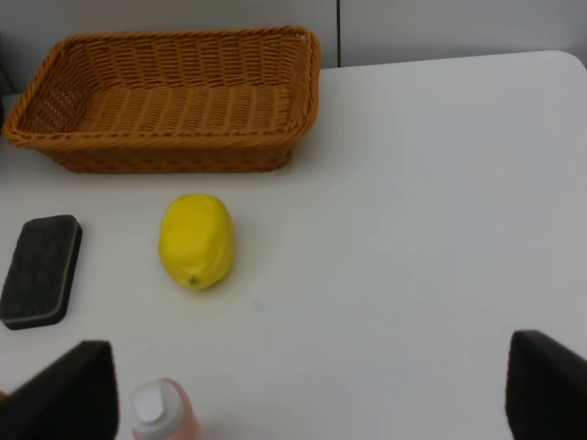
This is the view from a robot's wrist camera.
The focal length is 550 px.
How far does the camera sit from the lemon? Estimated at 42.3cm.
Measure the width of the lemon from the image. Close to 5.9cm.
